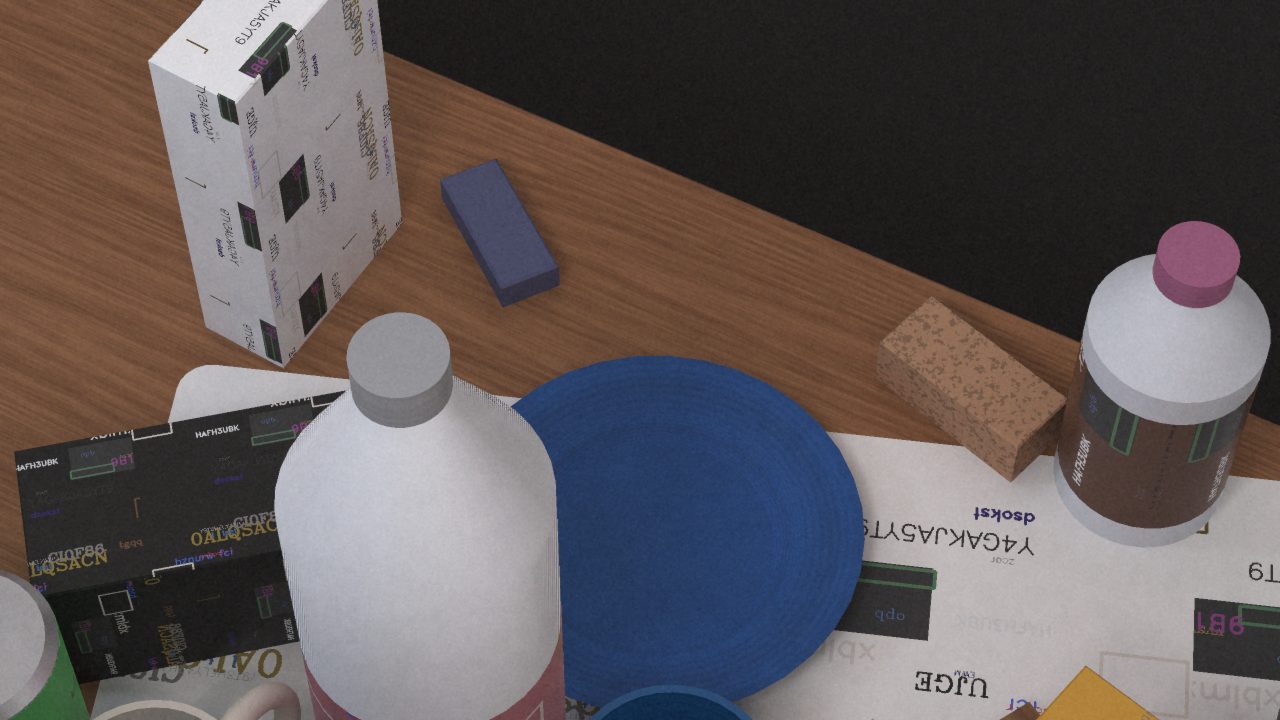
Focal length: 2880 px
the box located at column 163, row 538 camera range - 1076 millimeters
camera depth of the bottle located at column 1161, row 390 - 1068 millimeters
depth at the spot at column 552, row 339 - 1214 millimeters
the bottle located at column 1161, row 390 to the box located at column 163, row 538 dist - 376 millimeters
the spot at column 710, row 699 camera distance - 1008 millimeters
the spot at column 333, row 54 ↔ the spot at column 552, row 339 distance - 170 millimeters
